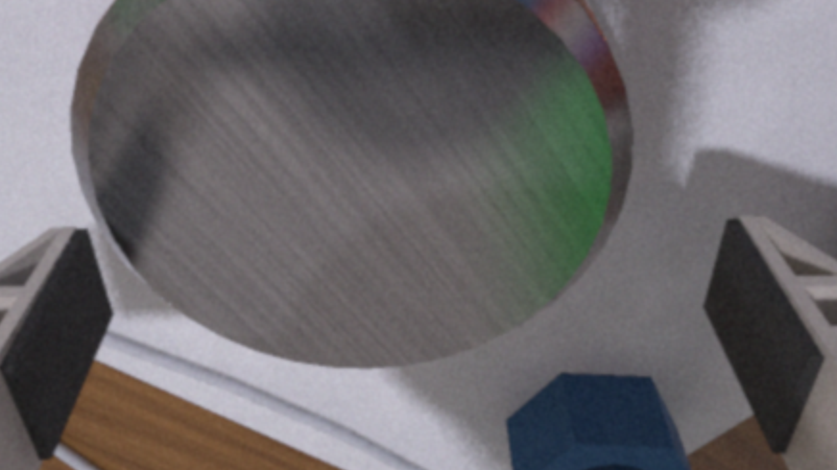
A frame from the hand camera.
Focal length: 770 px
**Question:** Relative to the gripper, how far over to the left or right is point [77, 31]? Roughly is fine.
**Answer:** Left: 6cm.

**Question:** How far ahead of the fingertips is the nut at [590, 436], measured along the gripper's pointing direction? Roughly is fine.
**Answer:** 2cm.

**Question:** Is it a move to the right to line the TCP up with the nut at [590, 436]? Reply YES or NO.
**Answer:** YES.

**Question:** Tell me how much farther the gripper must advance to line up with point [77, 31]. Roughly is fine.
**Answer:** 4cm.

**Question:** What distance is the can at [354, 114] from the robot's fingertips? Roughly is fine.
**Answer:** 3cm.

